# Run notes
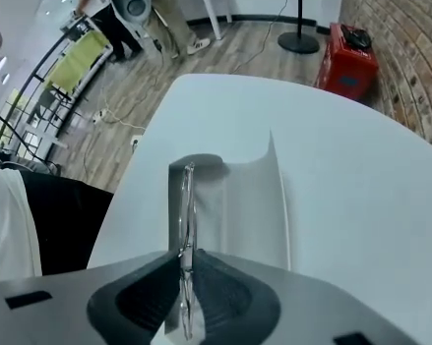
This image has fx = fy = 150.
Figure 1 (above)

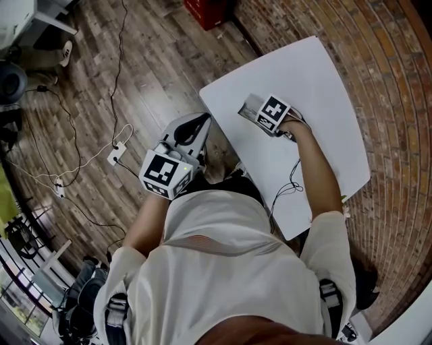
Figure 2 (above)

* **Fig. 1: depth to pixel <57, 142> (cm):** 125
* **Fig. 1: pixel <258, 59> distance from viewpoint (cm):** 111
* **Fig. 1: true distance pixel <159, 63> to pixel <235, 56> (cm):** 82
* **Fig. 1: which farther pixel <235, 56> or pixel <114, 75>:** pixel <114, 75>
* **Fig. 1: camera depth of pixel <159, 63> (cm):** 135
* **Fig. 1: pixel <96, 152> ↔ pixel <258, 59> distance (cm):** 174
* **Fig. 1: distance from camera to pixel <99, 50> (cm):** 144
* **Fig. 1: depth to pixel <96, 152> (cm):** 118
